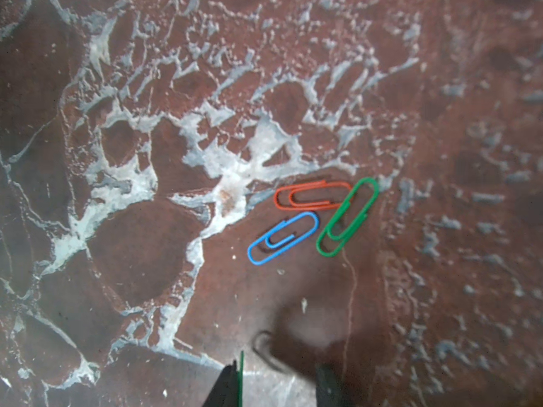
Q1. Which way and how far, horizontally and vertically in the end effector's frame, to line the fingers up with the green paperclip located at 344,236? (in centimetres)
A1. right 2.2 / up 4.4

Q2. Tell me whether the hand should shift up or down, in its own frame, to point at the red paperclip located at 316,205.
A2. up

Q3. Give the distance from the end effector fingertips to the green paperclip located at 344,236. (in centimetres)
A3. 5.1

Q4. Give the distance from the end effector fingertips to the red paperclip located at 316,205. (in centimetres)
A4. 5.7

